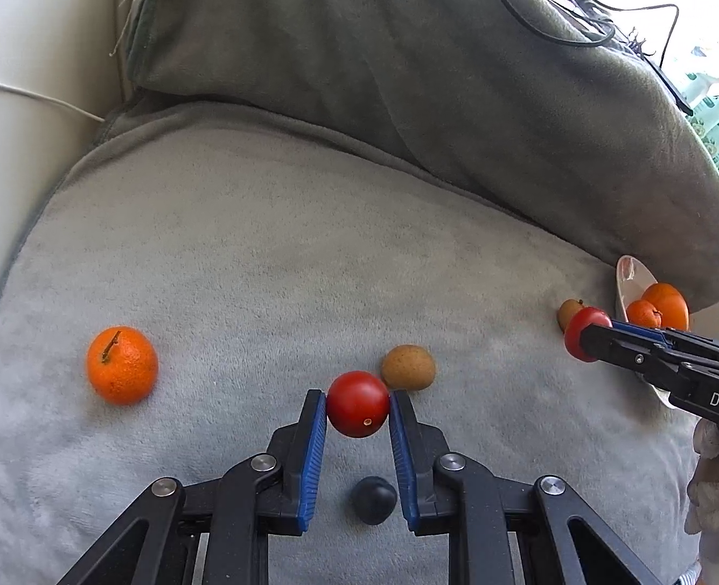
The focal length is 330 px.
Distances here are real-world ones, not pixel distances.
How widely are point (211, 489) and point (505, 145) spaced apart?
0.906 feet

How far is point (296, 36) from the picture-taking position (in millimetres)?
178

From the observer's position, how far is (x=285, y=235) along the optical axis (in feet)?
0.655

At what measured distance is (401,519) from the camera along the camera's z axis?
13.9cm

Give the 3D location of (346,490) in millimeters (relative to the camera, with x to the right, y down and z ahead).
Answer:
(-6, 96, 140)

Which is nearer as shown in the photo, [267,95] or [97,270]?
[97,270]

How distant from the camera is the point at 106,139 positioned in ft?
0.605

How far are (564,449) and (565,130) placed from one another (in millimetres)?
232

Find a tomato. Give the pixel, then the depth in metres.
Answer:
(357, 403), 0.108 metres

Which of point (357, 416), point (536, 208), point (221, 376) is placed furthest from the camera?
point (536, 208)

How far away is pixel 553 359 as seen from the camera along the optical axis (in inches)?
8.58

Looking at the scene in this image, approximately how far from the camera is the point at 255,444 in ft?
0.457

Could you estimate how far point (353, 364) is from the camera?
174 millimetres

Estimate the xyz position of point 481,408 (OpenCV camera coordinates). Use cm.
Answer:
(7.5, 6.9, 18.2)

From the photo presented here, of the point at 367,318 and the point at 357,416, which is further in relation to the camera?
the point at 367,318

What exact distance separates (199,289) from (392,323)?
0.113m

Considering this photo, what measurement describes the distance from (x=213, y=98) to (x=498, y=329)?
0.284m

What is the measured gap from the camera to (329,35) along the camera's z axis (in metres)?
0.173
